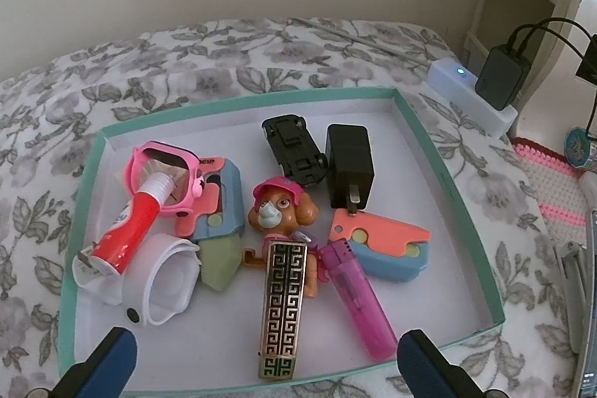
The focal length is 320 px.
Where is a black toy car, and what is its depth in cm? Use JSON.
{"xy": [297, 153], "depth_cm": 23.3}
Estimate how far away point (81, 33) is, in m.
0.432
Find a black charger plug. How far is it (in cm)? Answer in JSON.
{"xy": [504, 72], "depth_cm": 21.5}
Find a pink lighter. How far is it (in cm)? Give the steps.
Location: (336, 257)
Edge pixels: (346, 307), (374, 292)
Span in pixels = √((374 − 346)² + (307 − 292)²) = 32 px
Actual span ≈ 1.9 cm
Distance from the camera = focal length × actual span ÷ span in pixels = 320 × 1.9 ÷ 32 = 19.0 cm
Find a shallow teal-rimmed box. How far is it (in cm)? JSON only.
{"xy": [467, 231], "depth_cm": 19.7}
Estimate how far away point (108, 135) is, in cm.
26.7
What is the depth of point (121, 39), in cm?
42.7
